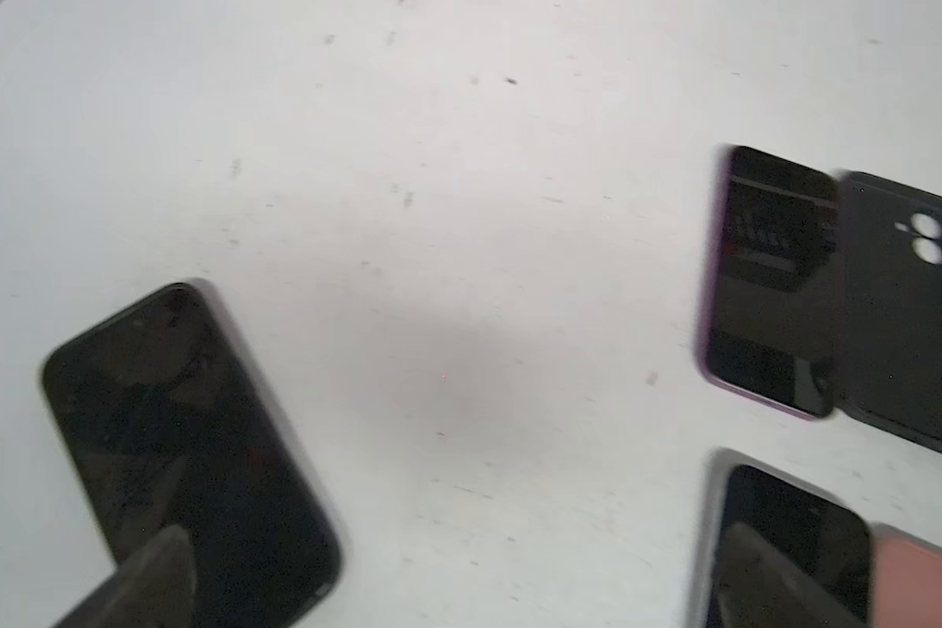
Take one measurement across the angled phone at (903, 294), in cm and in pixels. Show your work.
Physical span ~ 14.8 cm
Endpoints: (899, 184), (909, 439)
Apparent span = sqrt((909 - 899)**2 + (439 - 184)**2) = 255 px
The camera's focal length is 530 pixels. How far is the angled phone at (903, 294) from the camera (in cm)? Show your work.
Depth = focal length * physical span / apparent span = 530 * 14.8 / 255 = 30.8 cm
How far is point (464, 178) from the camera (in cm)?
30.9
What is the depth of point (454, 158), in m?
0.314
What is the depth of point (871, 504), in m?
0.255
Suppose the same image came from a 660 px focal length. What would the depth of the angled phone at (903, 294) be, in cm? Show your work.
Depth = focal length * physical span / apparent span = 660 * 14.8 / 255 = 38.3 cm
